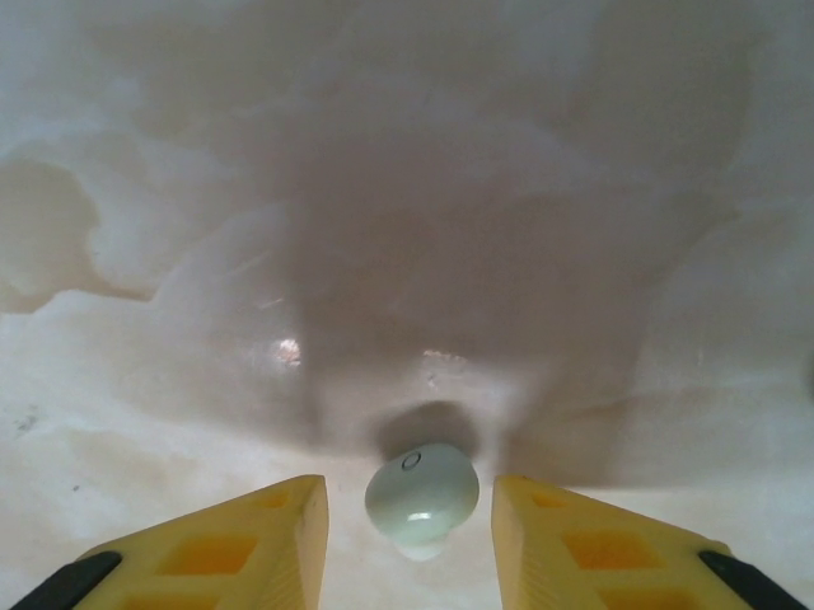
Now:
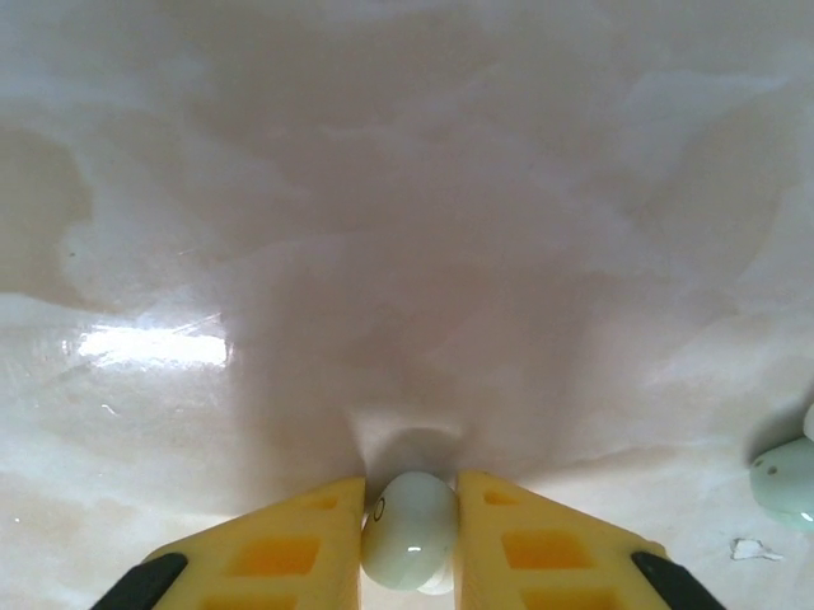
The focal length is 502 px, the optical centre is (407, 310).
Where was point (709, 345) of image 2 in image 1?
[712, 259]
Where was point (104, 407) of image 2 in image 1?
[152, 374]
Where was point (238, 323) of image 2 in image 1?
[223, 293]
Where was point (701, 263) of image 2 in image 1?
[666, 163]
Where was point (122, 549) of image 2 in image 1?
[199, 495]
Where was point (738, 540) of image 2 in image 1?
out of view
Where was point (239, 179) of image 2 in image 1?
[187, 169]
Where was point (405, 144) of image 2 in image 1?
[304, 106]
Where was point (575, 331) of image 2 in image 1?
[535, 262]
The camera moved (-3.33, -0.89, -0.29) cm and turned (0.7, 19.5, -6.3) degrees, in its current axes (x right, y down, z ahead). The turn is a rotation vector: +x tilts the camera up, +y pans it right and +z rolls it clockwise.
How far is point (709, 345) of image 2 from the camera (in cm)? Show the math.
Same point in image 1: (712, 259)
Lens distortion: small
With the camera's turn undone = (712, 259) rotated by (-0.7, -19.5, 6.3) degrees = (515, 292)
Disparity in x = 515 − 709 = -194 px
Pixels from centre = 515 − 407 = 108 px
Depth = (focal length × move right − pixels from centre × move ahead) / disparity = (502 × (-3.33) − 108 × (-0.29)) / (-194) = (-1671.66 − (-31.32)) / (-194) = -1640.34 / (-194) = 8.5 cm
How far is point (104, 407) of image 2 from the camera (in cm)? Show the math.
Same point in image 1: (152, 374)
Lens distortion: small
With the camera's turn undone = (152, 374) rotated by (-0.7, -19.5, 6.3) degrees = (-130, 352)
Disparity in x = -130 − 104 = -234 px
Pixels from centre = -130 − 407 = -537 px
Depth = (focal length × move right − pixels from centre × move ahead) / disparity = (502 × (-3.33) − (-537) × (-0.29)) / (-234) = (-1671.66 − 155.73) / (-234) = -1827.39 / (-234) = 7.8 cm
